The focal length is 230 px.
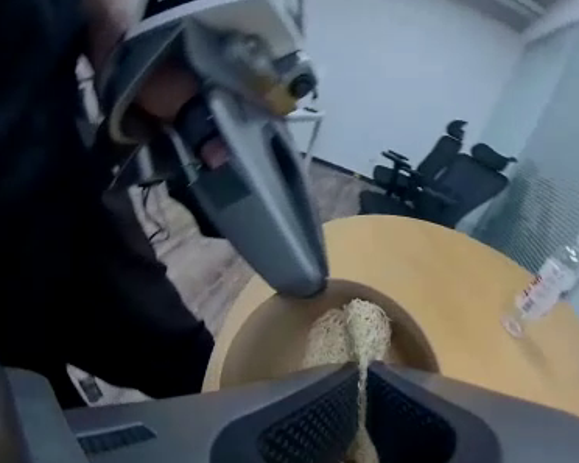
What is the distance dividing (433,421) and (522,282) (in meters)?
0.747

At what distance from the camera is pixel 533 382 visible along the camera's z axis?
7.65 inches

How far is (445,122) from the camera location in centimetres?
230.0

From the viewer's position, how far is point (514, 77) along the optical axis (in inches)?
62.75

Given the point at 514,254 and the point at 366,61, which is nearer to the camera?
the point at 514,254

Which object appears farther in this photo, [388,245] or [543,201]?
[543,201]

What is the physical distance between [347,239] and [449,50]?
313.2 cm

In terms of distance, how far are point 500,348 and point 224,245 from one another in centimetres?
146.7

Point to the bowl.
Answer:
(245, 340)

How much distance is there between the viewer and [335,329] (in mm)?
130

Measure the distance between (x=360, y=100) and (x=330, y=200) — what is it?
1.443 metres

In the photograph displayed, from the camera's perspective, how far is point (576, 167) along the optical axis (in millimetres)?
628

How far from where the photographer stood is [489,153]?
3.907ft

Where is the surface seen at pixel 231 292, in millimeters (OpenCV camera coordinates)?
(-311, 309, 1240)

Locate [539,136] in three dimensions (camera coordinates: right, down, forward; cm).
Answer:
(176.8, -79.4, 103.2)

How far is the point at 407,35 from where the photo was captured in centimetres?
213.2

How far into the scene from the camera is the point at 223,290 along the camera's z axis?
4.064 ft

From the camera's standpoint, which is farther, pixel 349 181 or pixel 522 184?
pixel 349 181
